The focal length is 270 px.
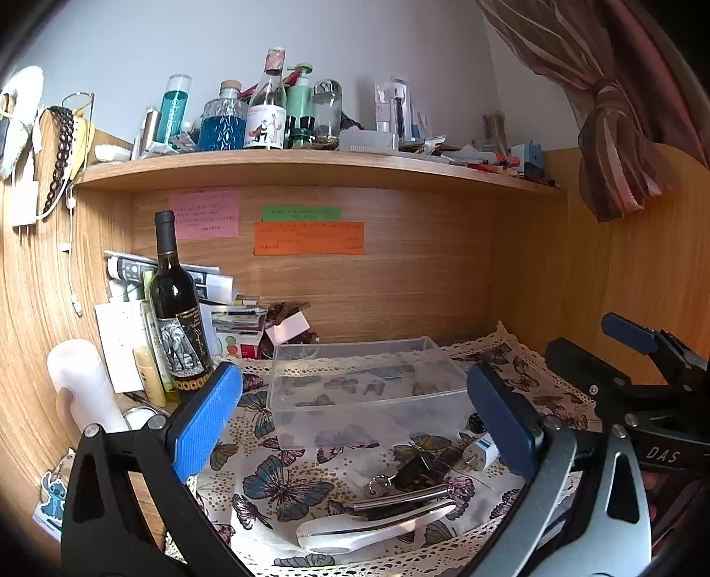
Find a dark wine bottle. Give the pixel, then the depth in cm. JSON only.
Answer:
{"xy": [178, 311], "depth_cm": 28.7}

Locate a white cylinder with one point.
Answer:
[84, 382]

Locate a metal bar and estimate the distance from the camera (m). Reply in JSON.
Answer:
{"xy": [404, 497], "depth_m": 0.208}

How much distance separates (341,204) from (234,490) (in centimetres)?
47.3

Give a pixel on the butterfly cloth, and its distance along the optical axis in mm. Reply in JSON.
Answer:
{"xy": [284, 484], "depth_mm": 231}

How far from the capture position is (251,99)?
265 mm

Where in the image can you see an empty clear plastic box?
(355, 382)

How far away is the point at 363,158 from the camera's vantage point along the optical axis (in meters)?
0.27

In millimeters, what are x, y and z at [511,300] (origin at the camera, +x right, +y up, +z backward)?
(338, -29, -520)

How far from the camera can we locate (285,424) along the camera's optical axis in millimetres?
268

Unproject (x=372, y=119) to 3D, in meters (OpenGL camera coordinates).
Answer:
(0.036, 0.337, -0.474)

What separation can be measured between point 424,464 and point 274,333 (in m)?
0.31

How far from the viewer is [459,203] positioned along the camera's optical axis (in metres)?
0.54

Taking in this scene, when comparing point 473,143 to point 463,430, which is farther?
point 473,143

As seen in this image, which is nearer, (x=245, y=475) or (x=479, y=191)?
(x=245, y=475)

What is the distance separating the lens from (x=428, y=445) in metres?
0.29

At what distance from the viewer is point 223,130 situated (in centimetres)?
25.6

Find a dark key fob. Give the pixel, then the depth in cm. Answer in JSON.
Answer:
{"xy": [417, 471], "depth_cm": 24.6}

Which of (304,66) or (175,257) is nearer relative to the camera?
(175,257)

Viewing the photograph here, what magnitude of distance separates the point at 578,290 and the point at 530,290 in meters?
0.12

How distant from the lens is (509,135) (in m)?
0.51

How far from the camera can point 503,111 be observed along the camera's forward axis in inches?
19.95

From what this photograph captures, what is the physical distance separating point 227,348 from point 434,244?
17.34 inches
